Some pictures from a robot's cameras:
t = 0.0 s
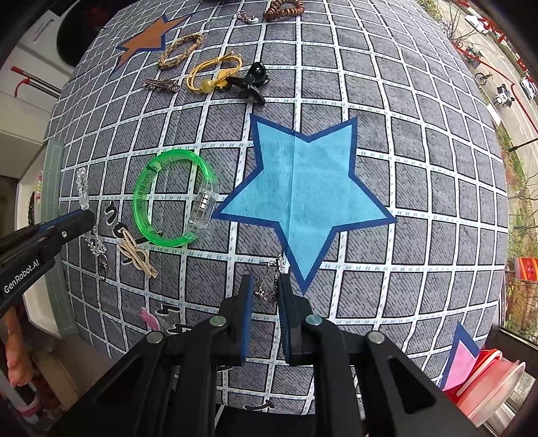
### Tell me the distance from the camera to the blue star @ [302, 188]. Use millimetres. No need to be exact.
156 mm

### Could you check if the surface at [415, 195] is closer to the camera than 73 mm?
nope

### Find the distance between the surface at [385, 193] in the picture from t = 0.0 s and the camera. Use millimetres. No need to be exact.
147 mm

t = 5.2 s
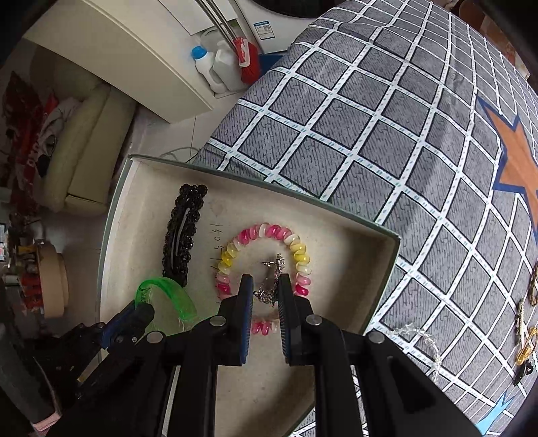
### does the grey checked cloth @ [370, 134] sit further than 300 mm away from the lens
nope

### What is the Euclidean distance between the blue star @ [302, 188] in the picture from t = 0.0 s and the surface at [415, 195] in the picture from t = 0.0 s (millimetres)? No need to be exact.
102 mm

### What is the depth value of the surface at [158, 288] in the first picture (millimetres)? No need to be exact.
170 mm

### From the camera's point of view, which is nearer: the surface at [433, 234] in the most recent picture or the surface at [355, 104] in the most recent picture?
the surface at [433, 234] in the most recent picture

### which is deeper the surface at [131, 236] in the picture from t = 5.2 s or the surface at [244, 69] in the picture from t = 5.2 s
the surface at [244, 69] in the picture from t = 5.2 s

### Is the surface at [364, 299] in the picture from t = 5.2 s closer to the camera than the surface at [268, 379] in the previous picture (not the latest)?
yep

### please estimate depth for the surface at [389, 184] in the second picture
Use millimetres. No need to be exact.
120 mm

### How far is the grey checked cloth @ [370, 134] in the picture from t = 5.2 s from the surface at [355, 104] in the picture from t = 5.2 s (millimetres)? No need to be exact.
31 mm

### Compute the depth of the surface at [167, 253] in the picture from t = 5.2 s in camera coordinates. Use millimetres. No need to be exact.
153 mm

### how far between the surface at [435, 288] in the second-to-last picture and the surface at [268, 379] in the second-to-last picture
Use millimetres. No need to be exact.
180 mm

